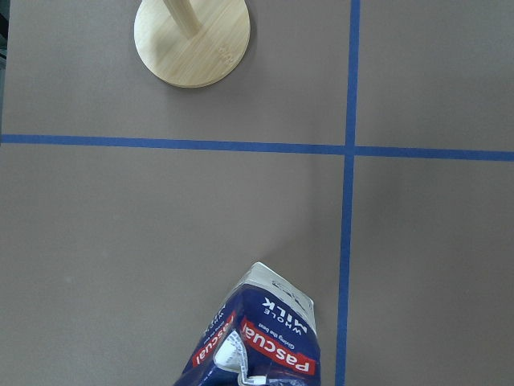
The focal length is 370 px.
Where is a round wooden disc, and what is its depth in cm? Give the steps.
Position in the image: (198, 60)
Edge pixels: (136, 43), (247, 43)
Span in the image = 247 - 136 = 111 px
Actual span ≈ 12.1 cm
Depth = focal length * actual span / span in the image = 370 * 12.1 / 111 = 40.3 cm
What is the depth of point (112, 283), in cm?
41.0
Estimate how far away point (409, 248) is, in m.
0.39
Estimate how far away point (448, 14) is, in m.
0.39
